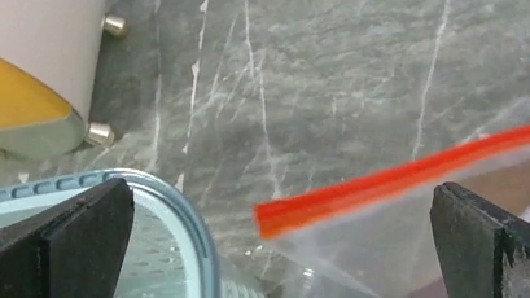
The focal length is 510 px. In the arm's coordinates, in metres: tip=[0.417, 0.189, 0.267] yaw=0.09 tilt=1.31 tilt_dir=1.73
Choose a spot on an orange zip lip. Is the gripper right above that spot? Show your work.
Orange zip lip: at (280, 217)
Going straight down, the gripper lands at: (319, 216)
Error right in the picture: about -0.012 m
Error up in the picture: about -0.001 m
Picture right, in the arm's axes = (cos(yaw), sin(yaw)) = (cos(0.09), sin(0.09)) = (0.996, 0.090)
Picture up, in the arm's axes = (-sin(yaw), cos(yaw)) = (-0.090, 0.996)
Move = error right * picture right + error up * picture up = -0.012 * (0.996, 0.090) + (-0.001) * (-0.090, 0.996) = (-0.012, -0.002) m
Goal = tip + move = (0.417, 0.189) + (-0.012, -0.002) = (0.405, 0.187) m
Length of the move = sqrt((-0.012)^2 + (-0.002)^2) = 0.012 m
Lined up (within 0.02 m)? 0.012 < 0.02, so yes
